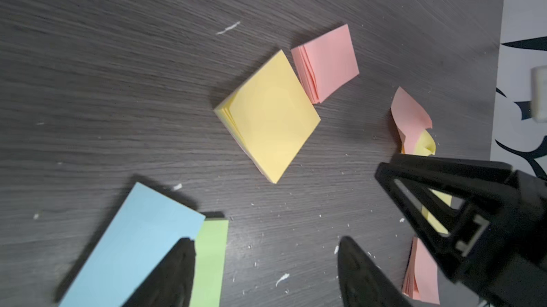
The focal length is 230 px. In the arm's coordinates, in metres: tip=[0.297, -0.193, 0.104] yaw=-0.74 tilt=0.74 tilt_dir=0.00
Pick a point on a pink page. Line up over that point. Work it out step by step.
Pink page: pixel (410, 116)
Going straight down, the gripper lands at: (194, 195)
Offset right in the picture: about 0.288 m
Offset up in the picture: about 0.056 m
Picture right, in the arm's axes = (cos(yaw), sin(yaw)) = (cos(-0.74), sin(-0.74)) = (0.738, -0.674)
Picture up, in the arm's axes = (-sin(yaw), cos(yaw)) = (0.674, 0.738)
Move = offset right * picture right + offset up * picture up = 0.288 * (0.738, -0.674) + 0.056 * (0.674, 0.738) = (0.250, -0.153) m
Target = tip + move = (0.297, -0.193) + (0.250, -0.153) = (0.547, -0.346) m
Distance to move = sqrt(0.250^2 + (-0.153)^2) = 0.293 m
Lined up before moving (within 0.02 m)? 0.293 >= 0.02, so no
